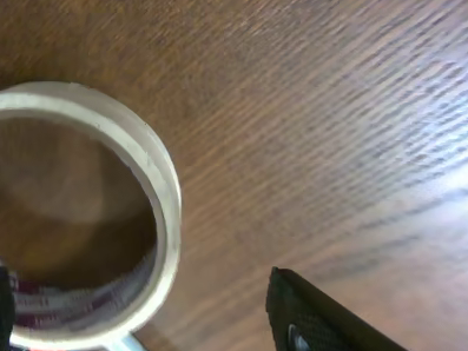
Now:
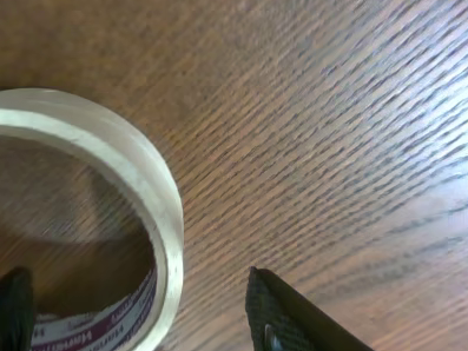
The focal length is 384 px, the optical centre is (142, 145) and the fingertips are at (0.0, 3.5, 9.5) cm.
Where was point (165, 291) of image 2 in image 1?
[161, 272]
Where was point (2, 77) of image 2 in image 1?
[33, 70]
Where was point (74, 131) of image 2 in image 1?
[98, 117]
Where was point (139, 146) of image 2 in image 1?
[150, 137]
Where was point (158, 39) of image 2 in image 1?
[170, 47]
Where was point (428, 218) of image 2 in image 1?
[392, 218]
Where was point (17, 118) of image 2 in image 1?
[50, 103]
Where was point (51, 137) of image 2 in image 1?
[77, 121]
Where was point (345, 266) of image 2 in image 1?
[320, 257]
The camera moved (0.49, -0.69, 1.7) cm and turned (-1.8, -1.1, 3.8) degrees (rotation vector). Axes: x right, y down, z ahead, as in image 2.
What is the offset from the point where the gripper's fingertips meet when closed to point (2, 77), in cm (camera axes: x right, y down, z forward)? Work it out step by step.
In image 1: (33, 70)
Lens distortion: small
With the camera's turn undone = (33, 70) rotated by (1.8, 1.1, -3.8) degrees = (35, 65)
Shift in x = 35 - 2 = 33 px
Pixels from centre = 35 - 142 = -107 px
Depth = (focal length * move right - pixels from centre * move ahead) / shift = (384 * 0.49 - (-107) * 1.7) / 33 = (188.16 - (-181.9)) / 33 = 370.06 / 33 = 11.2 cm
Right of the camera = (x - centre x) * depth / focal length = (2 - 142) * 11.2 / 384 = -4.1 cm
Down from the camera = (y - centre y) * depth / focal length = (77 - 145) * 11.2 / 384 = -2.0 cm
Offset = (right, down, depth) - fingertips = (-4.1, -2.0, 11.2) - (0.0, 3.5, 9.5) = (-4.1, -5.5, 1.7) cm
Between the fingers? no
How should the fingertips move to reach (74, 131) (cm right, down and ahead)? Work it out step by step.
In image 1: (98, 117)
Lens distortion: small
With the camera's turn undone = (98, 117) rotated by (1.8, 1.1, -3.8) degrees = (103, 108)
Shift in x = 103 - 74 = 29 px
Pixels from centre = 103 - 142 = -39 px
Depth = (focal length * move right - pixels from centre * move ahead) / shift = (384 * 0.49 - (-39) * 1.7) / 29 = (188.16 - (-66.3)) / 29 = 254.46 / 29 = 8.8 cm
Right of the camera = (x - centre x) * depth / focal length = (74 - 142) * 8.8 / 384 = -1.6 cm
Down from the camera = (y - centre y) * depth / focal length = (131 - 145) * 8.8 / 384 = -0.3 cm
Offset = (right, down, depth) - fingertips = (-1.6, -0.3, 8.8) - (0.0, 3.5, 9.5) = (-1.6, -3.8, -0.7) cm
Between the fingers? no
